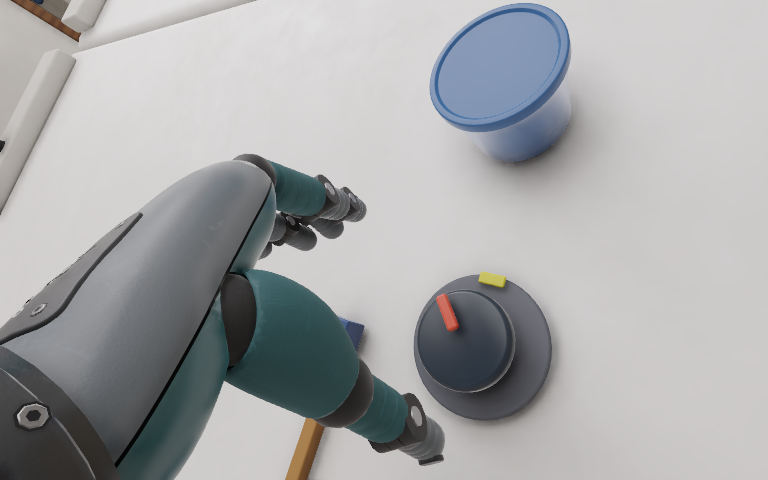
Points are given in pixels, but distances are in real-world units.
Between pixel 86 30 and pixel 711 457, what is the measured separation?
5.262 feet

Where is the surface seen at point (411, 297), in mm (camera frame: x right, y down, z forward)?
(24, 49, 354)

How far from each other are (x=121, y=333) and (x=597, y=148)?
32.6cm

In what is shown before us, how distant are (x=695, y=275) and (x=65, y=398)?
0.31 meters

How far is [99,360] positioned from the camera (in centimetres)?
6.8

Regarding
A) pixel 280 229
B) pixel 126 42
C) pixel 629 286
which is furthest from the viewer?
pixel 126 42

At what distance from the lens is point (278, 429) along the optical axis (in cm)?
38.5

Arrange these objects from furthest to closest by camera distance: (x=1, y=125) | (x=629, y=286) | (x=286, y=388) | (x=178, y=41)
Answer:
(x=1, y=125)
(x=178, y=41)
(x=629, y=286)
(x=286, y=388)

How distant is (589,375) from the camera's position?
266 millimetres

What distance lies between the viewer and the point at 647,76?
30.6 centimetres

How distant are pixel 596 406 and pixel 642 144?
183 mm

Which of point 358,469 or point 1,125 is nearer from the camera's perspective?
point 358,469

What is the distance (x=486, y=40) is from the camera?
0.30 meters

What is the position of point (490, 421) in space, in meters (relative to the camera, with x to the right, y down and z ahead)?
(0.075, 0.127, 0.289)

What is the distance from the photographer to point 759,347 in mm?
228

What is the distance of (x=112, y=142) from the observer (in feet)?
2.70

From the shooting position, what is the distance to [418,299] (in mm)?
349

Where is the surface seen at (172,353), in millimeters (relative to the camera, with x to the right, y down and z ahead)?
(-38, 21, 75)

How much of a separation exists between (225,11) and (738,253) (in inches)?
32.18

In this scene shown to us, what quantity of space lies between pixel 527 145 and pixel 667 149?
92 millimetres

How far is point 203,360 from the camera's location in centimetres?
8.0

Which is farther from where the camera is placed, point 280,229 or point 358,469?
point 358,469

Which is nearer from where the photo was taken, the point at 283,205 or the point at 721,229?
the point at 283,205
